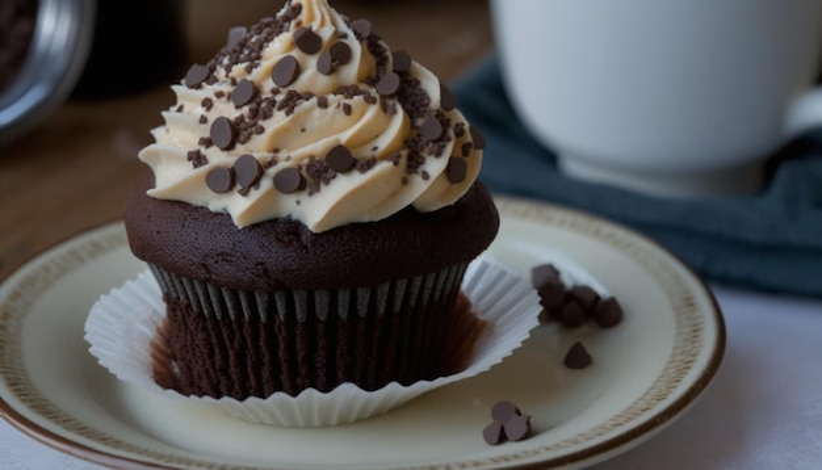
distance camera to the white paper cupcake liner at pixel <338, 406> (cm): 31.9
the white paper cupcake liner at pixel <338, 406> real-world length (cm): 8.9
